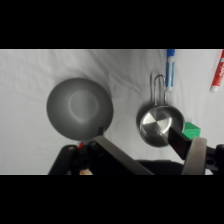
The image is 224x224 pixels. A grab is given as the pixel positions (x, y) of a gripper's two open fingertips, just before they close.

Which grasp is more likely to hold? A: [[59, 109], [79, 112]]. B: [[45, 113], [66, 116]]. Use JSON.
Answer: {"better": "B", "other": "too_narrow"}

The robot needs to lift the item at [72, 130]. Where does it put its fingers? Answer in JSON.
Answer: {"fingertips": [[50, 124], [74, 113]]}

